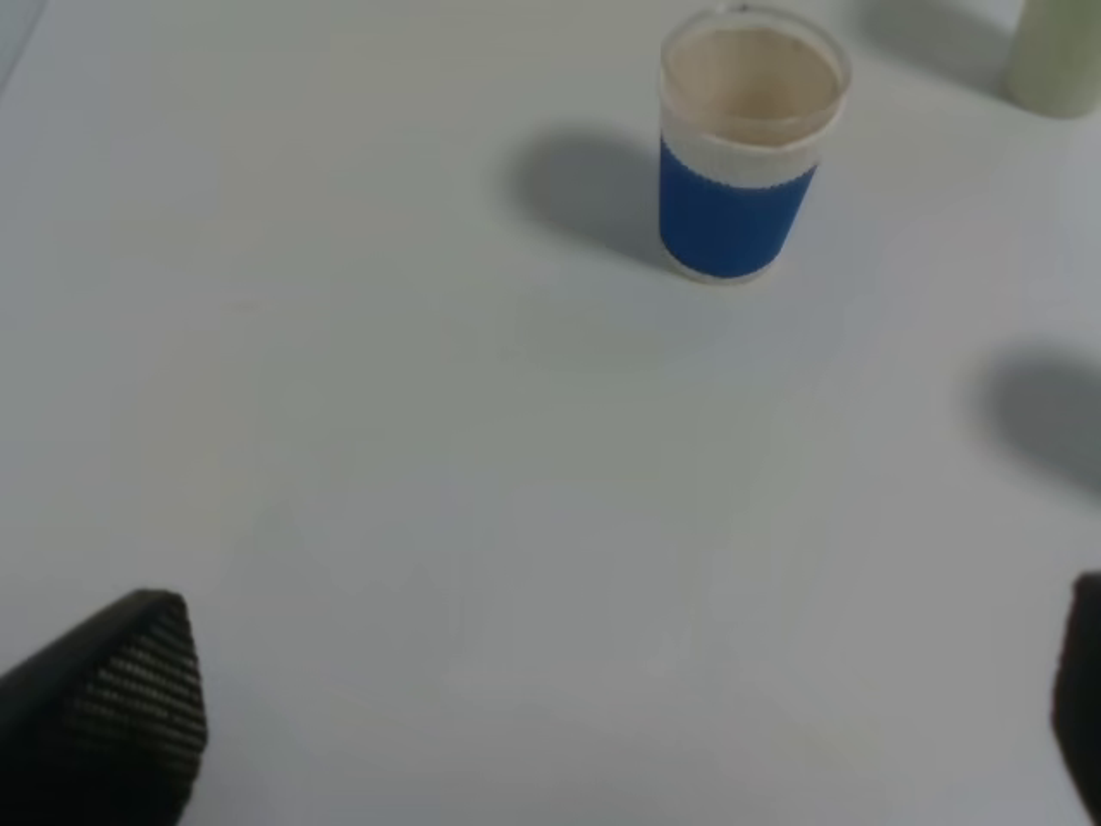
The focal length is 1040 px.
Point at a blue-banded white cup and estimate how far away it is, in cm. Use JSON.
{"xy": [754, 78], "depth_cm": 37.6}
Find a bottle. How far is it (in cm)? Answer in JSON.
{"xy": [1053, 78], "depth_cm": 46.1}
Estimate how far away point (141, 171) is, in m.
0.453
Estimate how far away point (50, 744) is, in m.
0.087
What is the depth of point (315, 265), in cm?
42.5
